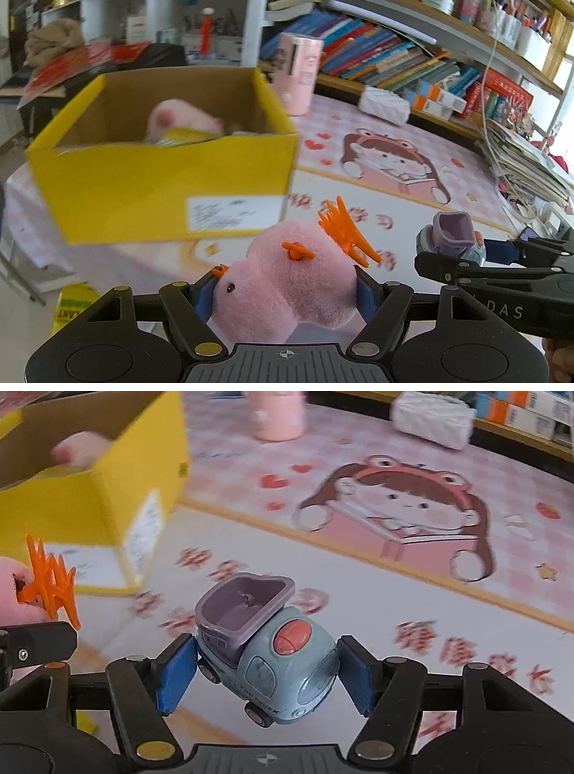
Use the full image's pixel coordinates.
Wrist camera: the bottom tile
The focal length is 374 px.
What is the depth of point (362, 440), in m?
0.499
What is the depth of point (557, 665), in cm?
21.1
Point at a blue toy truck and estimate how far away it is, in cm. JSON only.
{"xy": [273, 666], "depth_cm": 11.2}
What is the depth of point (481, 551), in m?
0.314
